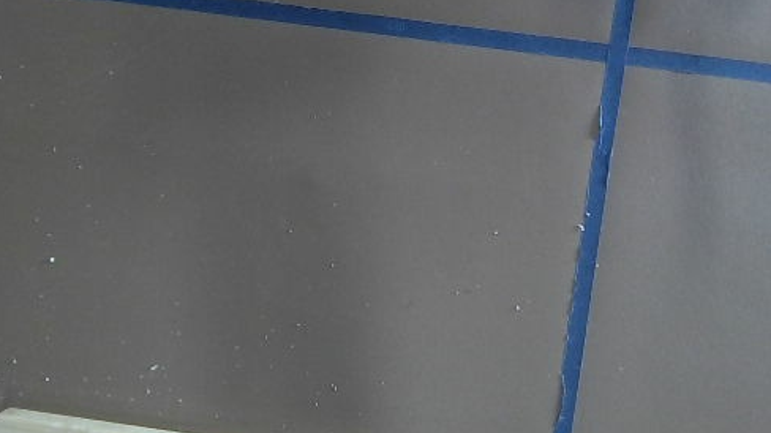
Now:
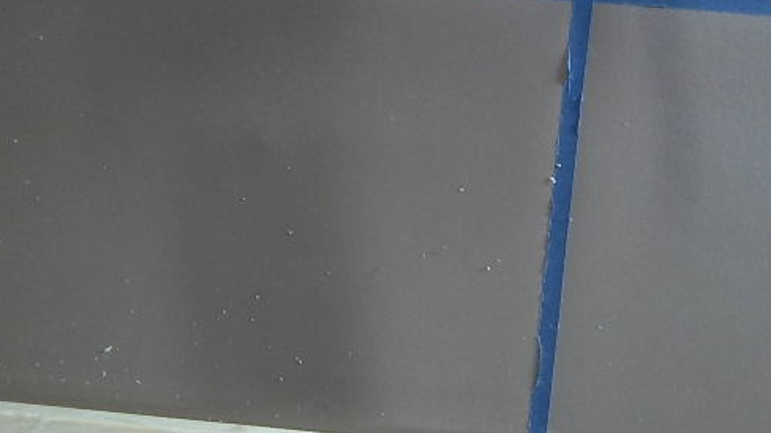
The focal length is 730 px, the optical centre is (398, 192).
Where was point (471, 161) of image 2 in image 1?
[506, 207]
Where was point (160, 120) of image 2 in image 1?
[217, 155]
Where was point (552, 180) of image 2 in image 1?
[580, 228]
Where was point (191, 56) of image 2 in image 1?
[250, 96]
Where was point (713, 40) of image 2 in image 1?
[735, 105]
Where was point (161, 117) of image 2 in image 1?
[218, 152]
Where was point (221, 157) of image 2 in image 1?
[272, 191]
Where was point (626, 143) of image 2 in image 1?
[651, 196]
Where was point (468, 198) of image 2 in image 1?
[501, 241]
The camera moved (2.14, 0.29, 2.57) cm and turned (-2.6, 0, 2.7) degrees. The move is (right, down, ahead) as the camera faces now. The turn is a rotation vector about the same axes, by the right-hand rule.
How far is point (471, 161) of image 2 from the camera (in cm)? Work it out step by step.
Same point in image 1: (506, 207)
Lens distortion: small
Without the rotation = (506, 207) rotated by (2.6, 0, -2.7) degrees = (506, 169)
Disparity in x = 506 − 471 = 35 px
Pixels from centre = 506 − 398 = 108 px
Depth = (focal length × move right − pixels from centre × move ahead) / disparity = (730 × 2.14 − 108 × 2.57) / 35 = (1562.2 − 277.56) / 35 = 1284.64 / 35 = 36.7 cm
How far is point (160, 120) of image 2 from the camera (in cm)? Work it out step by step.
Same point in image 1: (217, 155)
Lens distortion: small
Without the rotation = (217, 155) rotated by (2.6, 0, -2.7) degrees = (214, 130)
Disparity in x = 214 − 160 = 54 px
Pixels from centre = 214 − 398 = -184 px
Depth = (focal length × move right − pixels from centre × move ahead) / disparity = (730 × 2.14 − (-184) × 2.57) / 54 = (1562.2 − (-472.88)) / 54 = 2035.08 / 54 = 37.7 cm
